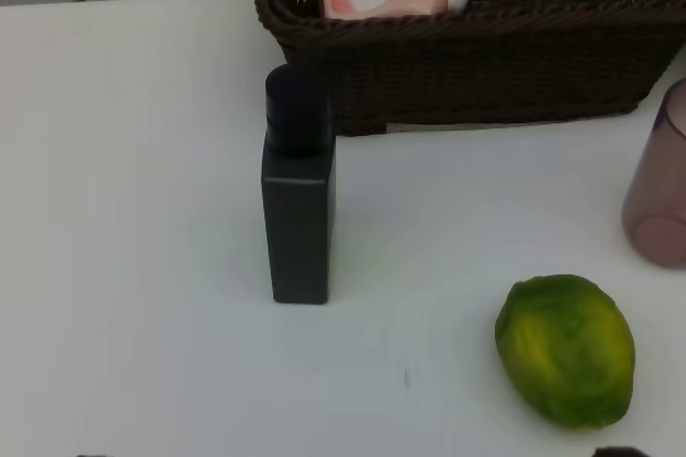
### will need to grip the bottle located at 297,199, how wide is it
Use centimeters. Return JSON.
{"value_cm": 3.5}

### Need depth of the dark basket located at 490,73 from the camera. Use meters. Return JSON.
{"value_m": 0.502}

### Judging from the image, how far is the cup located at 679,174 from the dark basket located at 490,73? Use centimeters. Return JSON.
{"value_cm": 14.2}

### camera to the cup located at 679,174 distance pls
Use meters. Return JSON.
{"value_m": 0.417}

